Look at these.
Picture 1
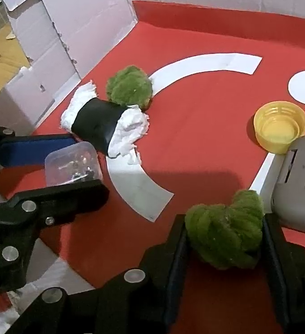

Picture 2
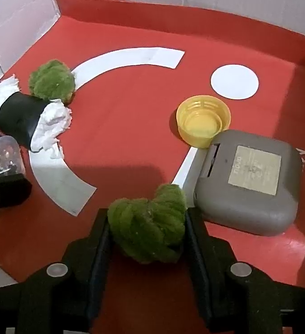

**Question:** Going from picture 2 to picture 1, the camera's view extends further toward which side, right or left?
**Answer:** left

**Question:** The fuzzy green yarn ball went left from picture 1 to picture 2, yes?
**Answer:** yes

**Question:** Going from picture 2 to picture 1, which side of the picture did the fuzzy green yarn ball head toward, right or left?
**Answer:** right

